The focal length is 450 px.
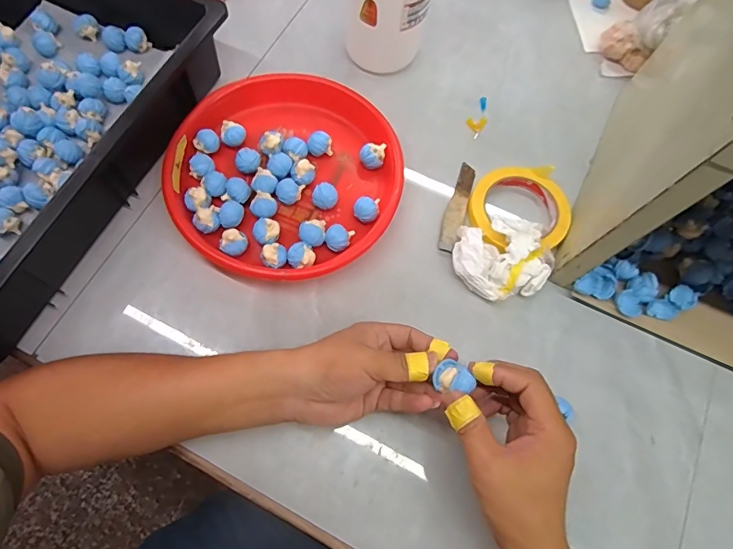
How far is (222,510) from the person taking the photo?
0.49 metres

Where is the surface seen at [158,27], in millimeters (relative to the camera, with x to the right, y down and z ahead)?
(-295, -349, 604)

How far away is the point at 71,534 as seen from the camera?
94.8 cm

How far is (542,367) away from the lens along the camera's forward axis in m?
0.46

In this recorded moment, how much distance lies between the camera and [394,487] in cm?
40.0

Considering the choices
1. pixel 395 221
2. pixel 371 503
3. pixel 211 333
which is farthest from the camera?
pixel 395 221

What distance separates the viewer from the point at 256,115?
51.1 centimetres

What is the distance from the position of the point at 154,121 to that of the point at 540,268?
424 mm

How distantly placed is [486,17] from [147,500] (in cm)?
116.5

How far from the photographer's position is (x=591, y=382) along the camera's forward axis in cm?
45.6

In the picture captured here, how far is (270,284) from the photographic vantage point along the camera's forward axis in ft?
1.50

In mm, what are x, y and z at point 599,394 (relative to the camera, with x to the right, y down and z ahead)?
(222, 116, 452)

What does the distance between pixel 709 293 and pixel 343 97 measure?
1.419ft

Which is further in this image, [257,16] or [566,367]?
[257,16]

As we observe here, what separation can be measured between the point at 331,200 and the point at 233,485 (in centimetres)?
29.6

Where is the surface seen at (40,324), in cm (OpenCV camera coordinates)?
(-32.7, 5.0, 41.8)

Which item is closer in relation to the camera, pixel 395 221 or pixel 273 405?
pixel 273 405

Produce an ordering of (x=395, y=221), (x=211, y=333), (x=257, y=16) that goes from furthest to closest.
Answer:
(x=257, y=16) > (x=395, y=221) > (x=211, y=333)

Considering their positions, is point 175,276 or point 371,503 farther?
point 175,276

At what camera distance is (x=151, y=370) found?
0.36m

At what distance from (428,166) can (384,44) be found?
15.1 centimetres

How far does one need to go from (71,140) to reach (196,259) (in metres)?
0.20

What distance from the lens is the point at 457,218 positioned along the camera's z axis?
19.72 inches
